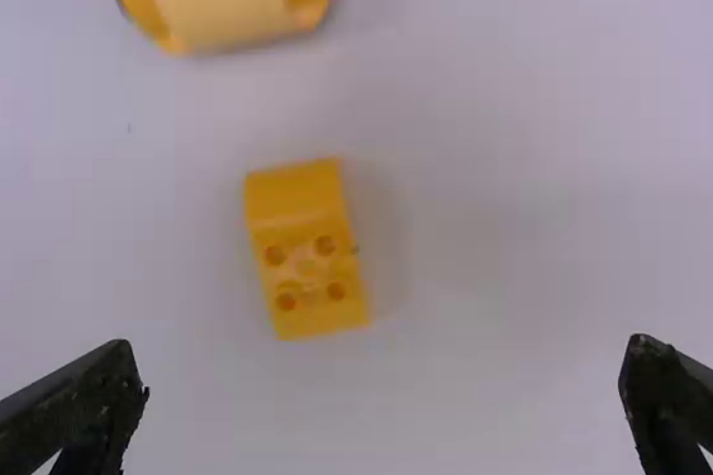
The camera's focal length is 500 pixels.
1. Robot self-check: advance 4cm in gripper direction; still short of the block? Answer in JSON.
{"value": true}
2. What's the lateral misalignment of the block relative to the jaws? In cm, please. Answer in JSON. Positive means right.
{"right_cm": -2.2}
